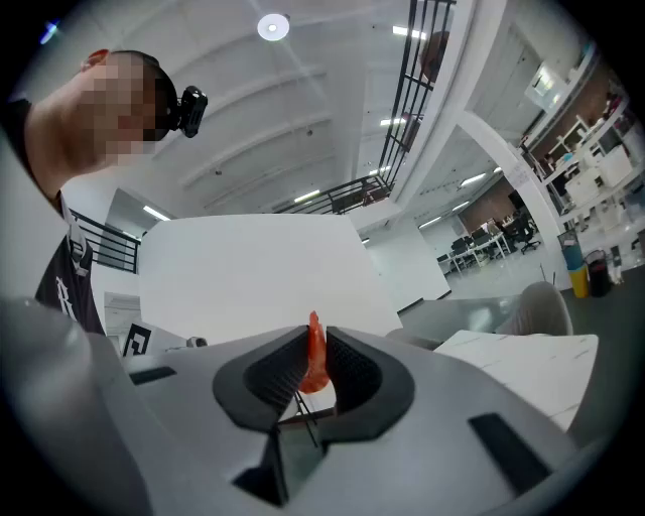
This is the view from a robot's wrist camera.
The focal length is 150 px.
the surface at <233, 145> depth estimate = 10.8 feet
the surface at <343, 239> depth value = 5.3 feet
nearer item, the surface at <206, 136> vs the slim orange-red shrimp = the slim orange-red shrimp
